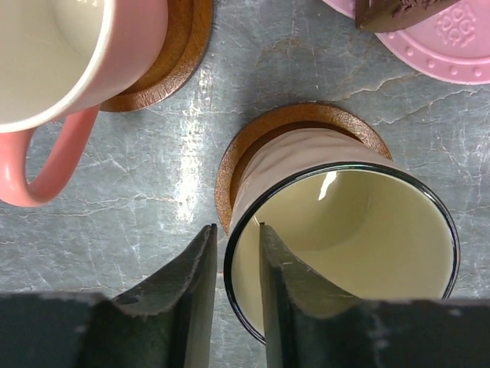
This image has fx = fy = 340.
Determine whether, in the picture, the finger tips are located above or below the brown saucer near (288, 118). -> The finger tips appear below the brown saucer near (288, 118) in the picture.
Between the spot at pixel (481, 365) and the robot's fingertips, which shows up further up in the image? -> In the image, the robot's fingertips appear further up.
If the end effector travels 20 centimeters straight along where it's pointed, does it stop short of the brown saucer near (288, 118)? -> No
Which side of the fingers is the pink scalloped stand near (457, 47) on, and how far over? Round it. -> Maybe 11 centimeters to the right.
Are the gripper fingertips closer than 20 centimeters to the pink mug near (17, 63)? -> Yes
